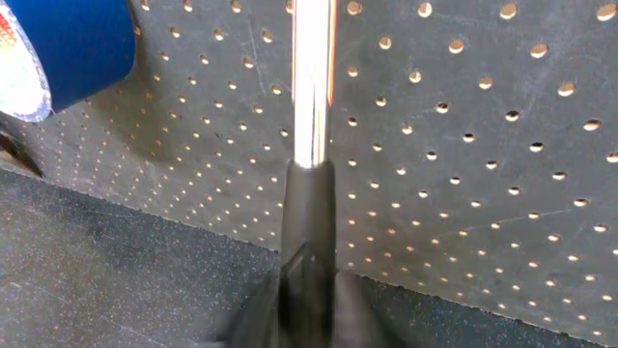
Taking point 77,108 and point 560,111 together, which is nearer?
point 560,111

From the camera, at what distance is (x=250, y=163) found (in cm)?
21.2

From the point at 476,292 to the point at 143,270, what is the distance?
0.889 ft

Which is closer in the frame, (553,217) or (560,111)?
(560,111)

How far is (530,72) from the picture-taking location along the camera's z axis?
11.8cm

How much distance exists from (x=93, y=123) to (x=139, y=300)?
0.488ft

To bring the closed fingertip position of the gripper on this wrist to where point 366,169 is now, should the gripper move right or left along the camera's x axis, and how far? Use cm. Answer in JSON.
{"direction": "right", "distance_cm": 3.3}

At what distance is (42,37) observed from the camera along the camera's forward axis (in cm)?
12.7

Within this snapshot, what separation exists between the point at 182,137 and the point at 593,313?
0.284m

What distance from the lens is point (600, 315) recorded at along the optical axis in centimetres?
19.0

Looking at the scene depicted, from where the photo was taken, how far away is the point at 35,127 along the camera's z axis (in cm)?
28.8

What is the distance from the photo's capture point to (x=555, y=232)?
0.162 meters

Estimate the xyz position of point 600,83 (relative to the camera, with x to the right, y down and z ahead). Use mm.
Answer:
(105, -33, 113)

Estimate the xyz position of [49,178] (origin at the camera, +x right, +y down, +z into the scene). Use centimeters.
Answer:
(-30.0, 0.1, 36.5)

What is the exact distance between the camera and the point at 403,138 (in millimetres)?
157

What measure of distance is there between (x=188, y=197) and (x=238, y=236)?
55mm

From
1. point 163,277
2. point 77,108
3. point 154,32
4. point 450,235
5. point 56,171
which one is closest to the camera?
point 154,32

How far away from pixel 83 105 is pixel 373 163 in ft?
0.723

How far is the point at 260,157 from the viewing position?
0.669ft

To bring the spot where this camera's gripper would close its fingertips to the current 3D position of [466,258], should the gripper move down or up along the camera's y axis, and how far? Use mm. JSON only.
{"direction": "down", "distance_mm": 21}

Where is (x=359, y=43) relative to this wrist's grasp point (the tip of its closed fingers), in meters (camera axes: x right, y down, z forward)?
(0.022, -0.087, 0.034)

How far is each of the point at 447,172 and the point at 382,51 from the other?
0.229 feet

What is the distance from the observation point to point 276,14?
138mm

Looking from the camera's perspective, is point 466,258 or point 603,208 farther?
point 466,258

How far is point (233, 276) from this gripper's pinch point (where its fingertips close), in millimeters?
186

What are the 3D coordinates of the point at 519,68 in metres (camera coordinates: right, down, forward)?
(0.080, -0.041, 0.118)

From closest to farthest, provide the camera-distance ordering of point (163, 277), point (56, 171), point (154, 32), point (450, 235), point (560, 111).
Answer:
point (560, 111), point (154, 32), point (450, 235), point (163, 277), point (56, 171)
